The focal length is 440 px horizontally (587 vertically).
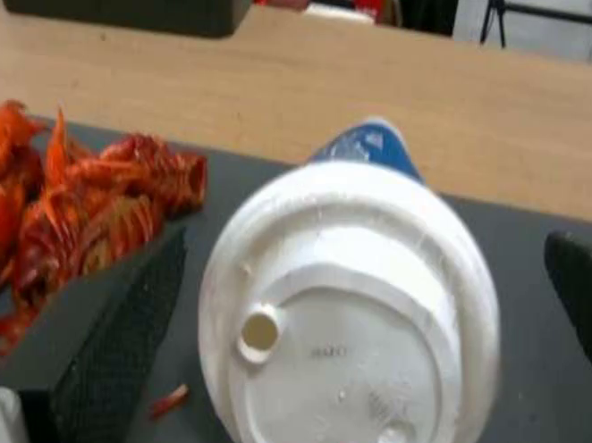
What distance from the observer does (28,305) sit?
192 millimetres

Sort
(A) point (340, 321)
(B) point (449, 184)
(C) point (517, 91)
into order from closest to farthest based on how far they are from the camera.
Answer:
1. (A) point (340, 321)
2. (B) point (449, 184)
3. (C) point (517, 91)

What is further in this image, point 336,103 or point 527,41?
point 527,41

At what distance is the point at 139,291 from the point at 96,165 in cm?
14.7

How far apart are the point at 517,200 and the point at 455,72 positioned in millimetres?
161

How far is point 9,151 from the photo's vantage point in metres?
0.221

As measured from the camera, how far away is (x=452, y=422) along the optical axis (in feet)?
0.373

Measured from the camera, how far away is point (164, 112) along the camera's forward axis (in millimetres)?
330

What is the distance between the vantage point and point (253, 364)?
0.386 ft

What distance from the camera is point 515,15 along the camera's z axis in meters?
2.221

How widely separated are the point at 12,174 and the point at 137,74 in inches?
6.51

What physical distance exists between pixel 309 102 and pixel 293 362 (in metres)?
0.257

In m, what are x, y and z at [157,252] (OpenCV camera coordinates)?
(-0.033, 0.006, 0.108)

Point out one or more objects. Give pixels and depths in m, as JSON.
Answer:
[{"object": "cup", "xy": [352, 326], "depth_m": 0.108}]

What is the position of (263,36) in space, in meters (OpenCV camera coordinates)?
(-0.032, -0.140, 0.439)

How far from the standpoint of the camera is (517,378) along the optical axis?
184 millimetres

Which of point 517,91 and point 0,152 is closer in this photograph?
point 0,152

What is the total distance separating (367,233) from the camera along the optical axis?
0.352 feet
